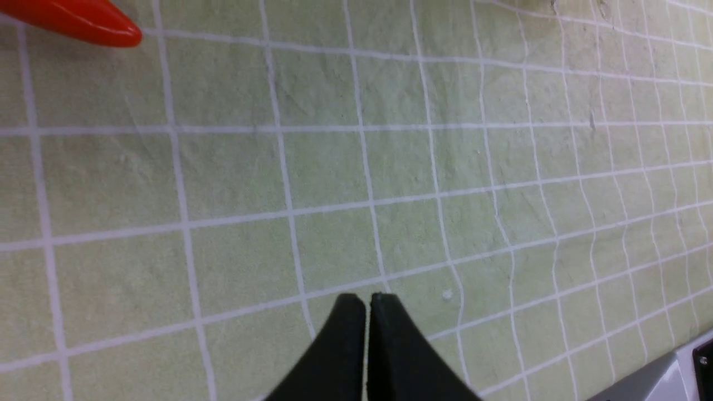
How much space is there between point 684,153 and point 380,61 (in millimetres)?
374

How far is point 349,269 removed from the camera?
0.251m

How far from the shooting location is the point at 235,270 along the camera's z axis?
218mm

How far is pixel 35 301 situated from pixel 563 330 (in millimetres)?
310

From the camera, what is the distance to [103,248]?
0.189 meters

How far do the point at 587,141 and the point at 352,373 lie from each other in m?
0.366

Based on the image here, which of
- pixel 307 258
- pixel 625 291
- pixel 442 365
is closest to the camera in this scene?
pixel 442 365

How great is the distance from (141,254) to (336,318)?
4.91 inches

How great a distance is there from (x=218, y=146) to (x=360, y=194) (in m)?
0.076

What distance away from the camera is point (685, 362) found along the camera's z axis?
43.9cm

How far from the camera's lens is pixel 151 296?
197 millimetres

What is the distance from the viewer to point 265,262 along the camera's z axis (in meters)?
0.226

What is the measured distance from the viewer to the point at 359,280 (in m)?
0.254

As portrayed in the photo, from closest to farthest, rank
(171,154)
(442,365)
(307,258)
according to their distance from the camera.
1. (442,365)
2. (171,154)
3. (307,258)

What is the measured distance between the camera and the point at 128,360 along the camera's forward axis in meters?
0.191

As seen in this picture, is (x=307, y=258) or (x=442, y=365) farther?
(x=307, y=258)

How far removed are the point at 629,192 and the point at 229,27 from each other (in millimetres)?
349

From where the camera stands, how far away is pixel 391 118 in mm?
276

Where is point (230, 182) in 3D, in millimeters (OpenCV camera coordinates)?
(-56, -11, 220)

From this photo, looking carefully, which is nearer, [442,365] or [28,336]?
[442,365]

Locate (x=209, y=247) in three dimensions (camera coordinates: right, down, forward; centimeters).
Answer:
(-6.3, 1.7, 21.2)

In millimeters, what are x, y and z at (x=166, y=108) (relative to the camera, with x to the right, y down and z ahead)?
(-79, -41, 207)

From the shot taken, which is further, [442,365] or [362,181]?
[362,181]
